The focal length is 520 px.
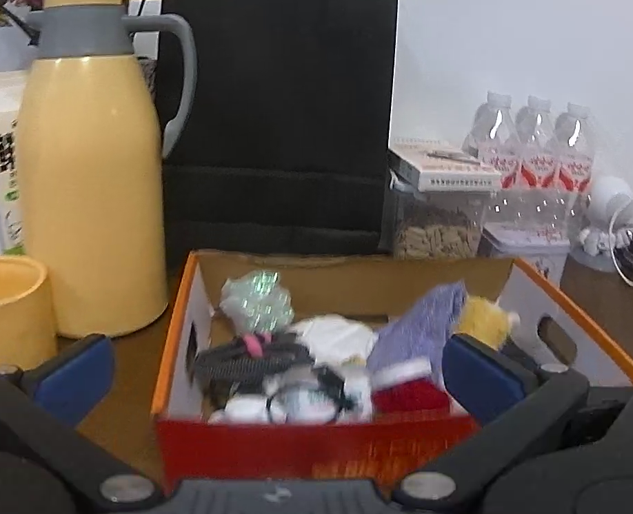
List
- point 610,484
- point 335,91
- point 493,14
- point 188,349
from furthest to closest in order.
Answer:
1. point 493,14
2. point 335,91
3. point 188,349
4. point 610,484

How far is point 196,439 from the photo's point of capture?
0.27m

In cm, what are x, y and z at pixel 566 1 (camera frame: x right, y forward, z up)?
(35.3, 58.6, 34.2)

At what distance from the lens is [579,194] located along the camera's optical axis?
0.64 meters

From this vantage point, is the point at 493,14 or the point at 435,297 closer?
the point at 435,297

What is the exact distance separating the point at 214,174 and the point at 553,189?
0.44 meters

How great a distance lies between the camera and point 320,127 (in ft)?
1.74

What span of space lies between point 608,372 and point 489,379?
0.986 feet

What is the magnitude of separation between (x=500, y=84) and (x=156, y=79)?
1.440 ft

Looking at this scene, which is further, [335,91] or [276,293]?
[335,91]

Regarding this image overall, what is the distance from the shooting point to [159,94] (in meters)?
0.51

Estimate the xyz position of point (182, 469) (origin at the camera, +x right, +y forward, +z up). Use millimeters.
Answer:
(-76, 276, -126)

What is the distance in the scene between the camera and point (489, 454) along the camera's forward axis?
0.07 meters

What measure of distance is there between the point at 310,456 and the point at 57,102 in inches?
12.77

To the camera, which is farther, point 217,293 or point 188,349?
point 217,293

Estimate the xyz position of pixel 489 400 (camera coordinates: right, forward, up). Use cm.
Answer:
(4.1, 11.4, -3.5)

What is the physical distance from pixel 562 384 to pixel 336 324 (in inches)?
14.86

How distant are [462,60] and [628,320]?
15.25 inches

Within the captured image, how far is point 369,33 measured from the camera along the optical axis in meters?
0.49

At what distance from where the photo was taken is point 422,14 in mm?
589

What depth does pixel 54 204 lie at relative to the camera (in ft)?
1.26

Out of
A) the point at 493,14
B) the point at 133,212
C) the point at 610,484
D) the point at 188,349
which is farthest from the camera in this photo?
the point at 493,14

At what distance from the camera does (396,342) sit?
38.8cm
